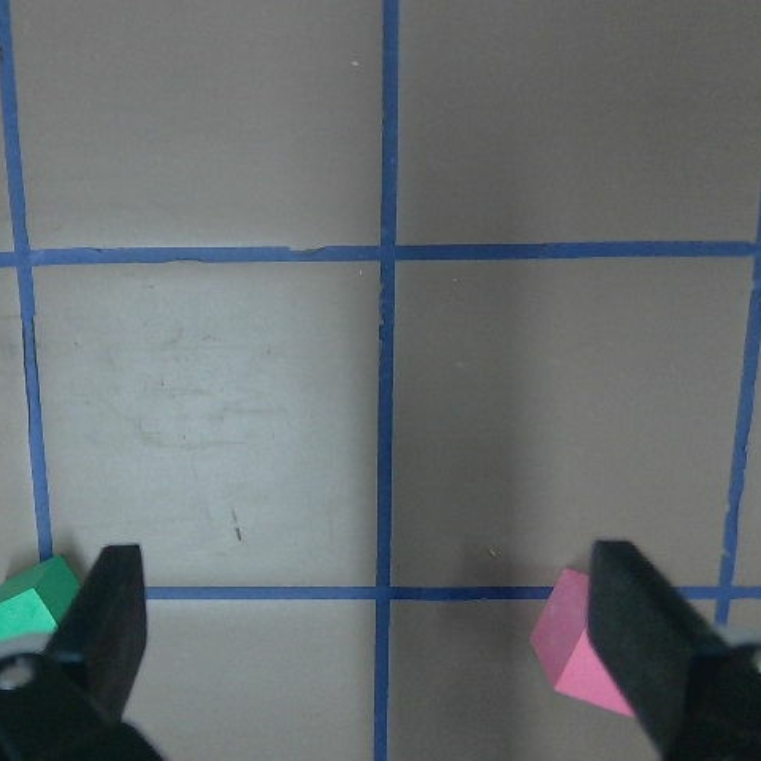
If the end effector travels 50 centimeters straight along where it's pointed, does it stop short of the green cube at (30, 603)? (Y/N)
N.

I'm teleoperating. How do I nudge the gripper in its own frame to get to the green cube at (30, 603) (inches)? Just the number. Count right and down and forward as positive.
(-7.8, 6.6, 11.2)

